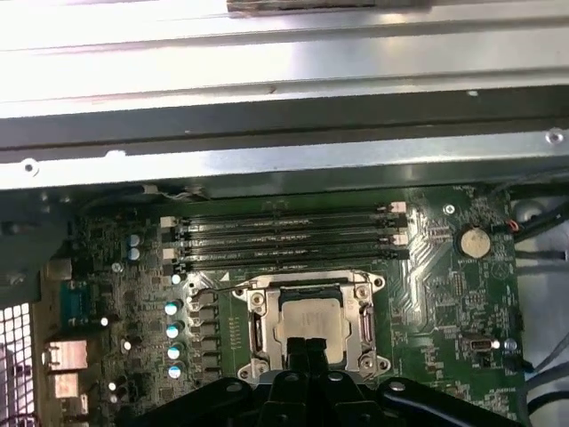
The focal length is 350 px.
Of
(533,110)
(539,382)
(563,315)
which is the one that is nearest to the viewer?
(533,110)

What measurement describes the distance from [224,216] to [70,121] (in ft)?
0.493

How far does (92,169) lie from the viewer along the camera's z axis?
92 millimetres

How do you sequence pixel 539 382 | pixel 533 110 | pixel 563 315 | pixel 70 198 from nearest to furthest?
pixel 533 110 < pixel 70 198 < pixel 539 382 < pixel 563 315

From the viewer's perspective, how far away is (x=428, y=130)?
0.092 meters

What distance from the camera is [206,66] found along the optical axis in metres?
0.269

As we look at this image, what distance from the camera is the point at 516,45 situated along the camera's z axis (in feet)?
0.896

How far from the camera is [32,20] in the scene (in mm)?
267

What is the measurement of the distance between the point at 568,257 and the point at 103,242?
32.7cm

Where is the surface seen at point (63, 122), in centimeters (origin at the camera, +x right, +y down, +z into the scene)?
(-5.7, -2.5, 9.1)

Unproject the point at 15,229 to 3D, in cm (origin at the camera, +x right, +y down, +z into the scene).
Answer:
(-11.9, 0.6, 15.6)

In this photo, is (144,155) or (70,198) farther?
(70,198)

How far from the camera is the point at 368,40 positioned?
0.272 meters

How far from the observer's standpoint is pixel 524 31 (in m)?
0.274

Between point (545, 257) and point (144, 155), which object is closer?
point (144, 155)

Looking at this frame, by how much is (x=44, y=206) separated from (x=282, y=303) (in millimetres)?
146

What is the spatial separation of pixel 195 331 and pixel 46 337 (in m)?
0.088

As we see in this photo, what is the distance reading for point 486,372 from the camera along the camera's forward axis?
23.7 centimetres

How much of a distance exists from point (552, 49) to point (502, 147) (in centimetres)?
26.2

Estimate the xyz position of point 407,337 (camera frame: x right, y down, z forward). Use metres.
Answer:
(0.085, 0.081, 0.238)

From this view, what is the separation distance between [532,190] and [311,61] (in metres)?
0.189

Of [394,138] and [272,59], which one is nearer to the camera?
[394,138]

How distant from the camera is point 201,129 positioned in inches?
3.55
